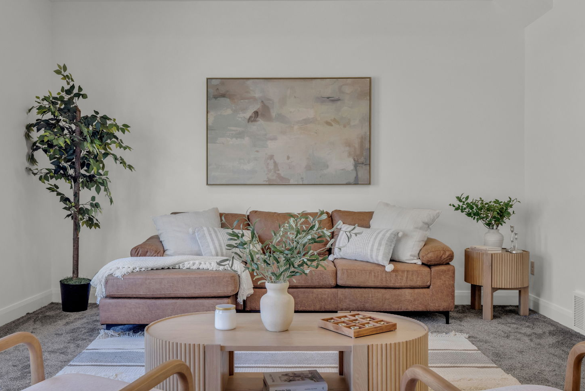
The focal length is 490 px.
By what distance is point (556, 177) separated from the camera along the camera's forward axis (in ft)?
13.9

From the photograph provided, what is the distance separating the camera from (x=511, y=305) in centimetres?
469

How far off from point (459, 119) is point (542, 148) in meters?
0.79

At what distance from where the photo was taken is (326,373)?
259 centimetres

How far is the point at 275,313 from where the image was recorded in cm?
219

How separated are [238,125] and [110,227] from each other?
1.60m

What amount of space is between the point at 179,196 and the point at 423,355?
3235mm

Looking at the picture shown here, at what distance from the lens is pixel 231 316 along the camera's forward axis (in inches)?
88.9

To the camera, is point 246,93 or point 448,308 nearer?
point 448,308

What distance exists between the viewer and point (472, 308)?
14.9 feet

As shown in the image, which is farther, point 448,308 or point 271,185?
point 271,185

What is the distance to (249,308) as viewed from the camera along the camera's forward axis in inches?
152

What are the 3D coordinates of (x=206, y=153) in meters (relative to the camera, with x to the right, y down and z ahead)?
(-0.84, -0.41, 4.79)

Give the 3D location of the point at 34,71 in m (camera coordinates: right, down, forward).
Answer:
(-2.37, -1.14, 4.46)

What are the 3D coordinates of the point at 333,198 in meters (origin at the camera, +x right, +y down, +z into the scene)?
(0.40, 0.03, 4.82)

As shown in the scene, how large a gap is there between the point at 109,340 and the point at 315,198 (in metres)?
2.31

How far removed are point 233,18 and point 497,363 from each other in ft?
12.4

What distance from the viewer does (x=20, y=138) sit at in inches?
166

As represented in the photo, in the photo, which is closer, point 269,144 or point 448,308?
point 448,308

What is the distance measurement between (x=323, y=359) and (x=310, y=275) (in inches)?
32.2

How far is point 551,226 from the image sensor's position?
4303mm
